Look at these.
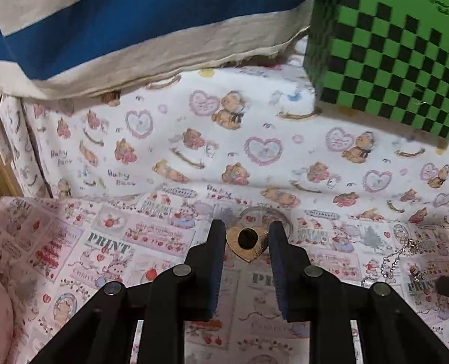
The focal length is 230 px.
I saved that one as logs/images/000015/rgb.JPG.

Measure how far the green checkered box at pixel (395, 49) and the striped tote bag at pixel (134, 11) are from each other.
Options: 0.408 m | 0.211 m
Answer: 0.211 m
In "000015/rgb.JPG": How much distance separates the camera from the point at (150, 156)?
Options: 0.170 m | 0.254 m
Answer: 0.254 m
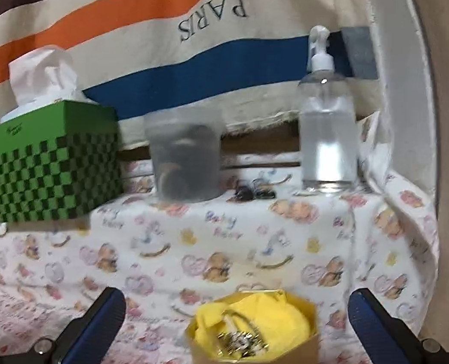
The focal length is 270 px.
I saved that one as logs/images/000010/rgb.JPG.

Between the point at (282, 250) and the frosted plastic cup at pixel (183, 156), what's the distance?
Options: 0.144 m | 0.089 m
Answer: 0.144 m
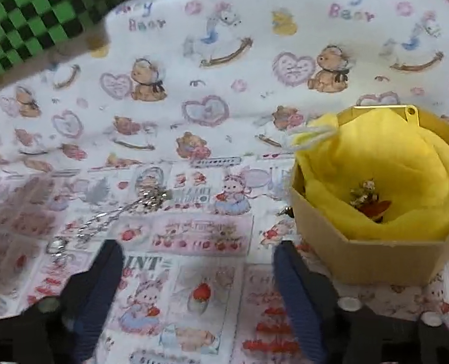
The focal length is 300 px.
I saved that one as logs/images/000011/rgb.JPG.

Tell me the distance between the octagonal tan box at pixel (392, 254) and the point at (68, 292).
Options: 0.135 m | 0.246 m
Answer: 0.135 m
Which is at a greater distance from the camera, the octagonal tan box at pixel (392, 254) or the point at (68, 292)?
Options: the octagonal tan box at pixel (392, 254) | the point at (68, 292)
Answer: the octagonal tan box at pixel (392, 254)
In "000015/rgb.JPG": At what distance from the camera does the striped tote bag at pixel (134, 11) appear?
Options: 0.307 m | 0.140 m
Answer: 0.140 m
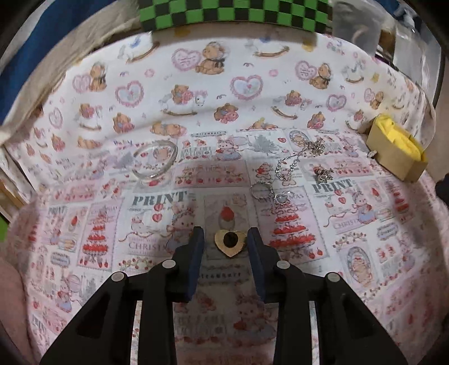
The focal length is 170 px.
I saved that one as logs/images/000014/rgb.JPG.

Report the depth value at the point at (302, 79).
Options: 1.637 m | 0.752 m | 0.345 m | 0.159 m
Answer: 0.159 m
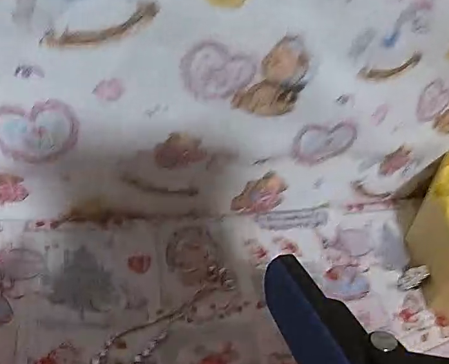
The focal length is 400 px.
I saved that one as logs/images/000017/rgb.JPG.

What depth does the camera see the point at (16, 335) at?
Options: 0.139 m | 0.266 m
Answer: 0.139 m
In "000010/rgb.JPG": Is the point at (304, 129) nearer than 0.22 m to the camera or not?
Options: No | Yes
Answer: No
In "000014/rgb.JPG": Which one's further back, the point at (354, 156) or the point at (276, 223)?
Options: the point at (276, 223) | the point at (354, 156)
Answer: the point at (354, 156)
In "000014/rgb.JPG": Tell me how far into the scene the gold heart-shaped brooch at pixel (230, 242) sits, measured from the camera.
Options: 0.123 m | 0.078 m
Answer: 0.123 m
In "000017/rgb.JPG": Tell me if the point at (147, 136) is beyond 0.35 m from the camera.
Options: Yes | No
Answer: No
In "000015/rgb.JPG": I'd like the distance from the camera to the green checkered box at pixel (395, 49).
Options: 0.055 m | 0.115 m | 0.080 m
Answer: 0.115 m
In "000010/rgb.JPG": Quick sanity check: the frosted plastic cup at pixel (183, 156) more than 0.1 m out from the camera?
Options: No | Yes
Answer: Yes
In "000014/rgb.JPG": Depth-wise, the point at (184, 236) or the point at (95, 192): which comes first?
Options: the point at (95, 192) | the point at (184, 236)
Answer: the point at (184, 236)
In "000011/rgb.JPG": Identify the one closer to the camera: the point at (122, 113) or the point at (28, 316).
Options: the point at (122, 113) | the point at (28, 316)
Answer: the point at (28, 316)
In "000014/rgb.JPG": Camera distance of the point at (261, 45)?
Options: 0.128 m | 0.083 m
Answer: 0.128 m
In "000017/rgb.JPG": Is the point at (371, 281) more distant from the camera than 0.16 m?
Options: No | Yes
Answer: Yes
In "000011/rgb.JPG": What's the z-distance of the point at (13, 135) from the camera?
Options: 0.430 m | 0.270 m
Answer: 0.270 m
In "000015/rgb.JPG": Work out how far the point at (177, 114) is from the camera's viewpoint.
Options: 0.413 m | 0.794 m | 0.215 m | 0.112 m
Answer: 0.215 m
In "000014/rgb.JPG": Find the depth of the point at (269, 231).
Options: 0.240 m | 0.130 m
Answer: 0.130 m
